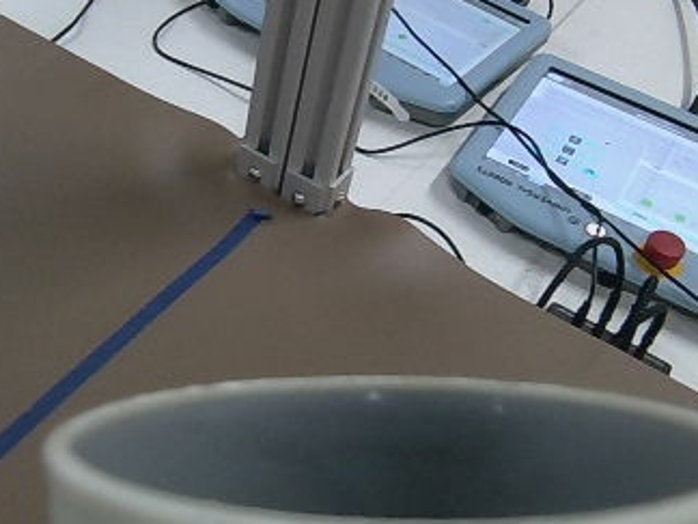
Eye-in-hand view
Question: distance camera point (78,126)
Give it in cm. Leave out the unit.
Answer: 62.9

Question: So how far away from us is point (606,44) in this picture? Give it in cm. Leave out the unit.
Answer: 104.2

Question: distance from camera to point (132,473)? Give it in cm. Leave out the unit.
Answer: 14.3

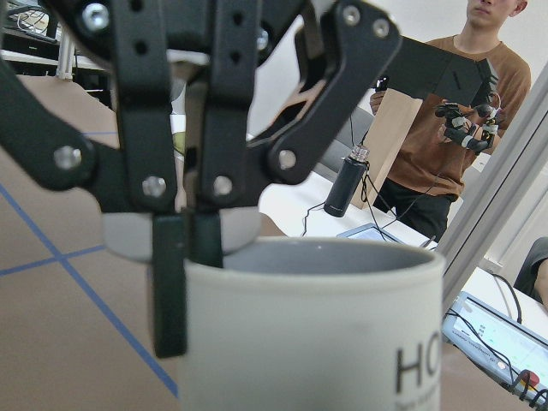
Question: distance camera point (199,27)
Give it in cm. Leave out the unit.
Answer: 10.1

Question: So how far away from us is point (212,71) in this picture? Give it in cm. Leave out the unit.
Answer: 10.2

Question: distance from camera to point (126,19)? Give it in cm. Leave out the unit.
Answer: 9.2

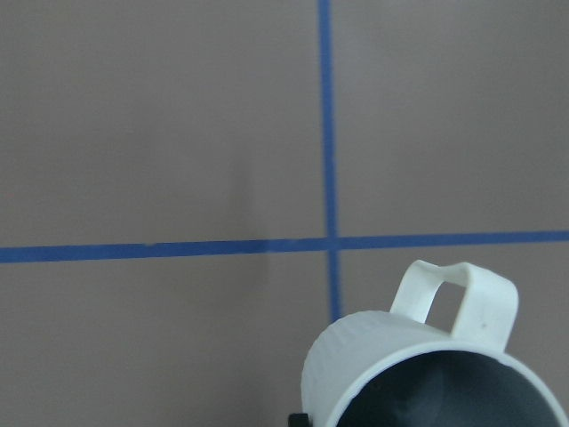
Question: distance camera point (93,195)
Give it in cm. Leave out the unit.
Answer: 27.6

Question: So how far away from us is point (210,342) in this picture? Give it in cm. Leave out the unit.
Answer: 29.8

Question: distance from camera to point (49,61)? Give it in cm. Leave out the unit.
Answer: 26.8

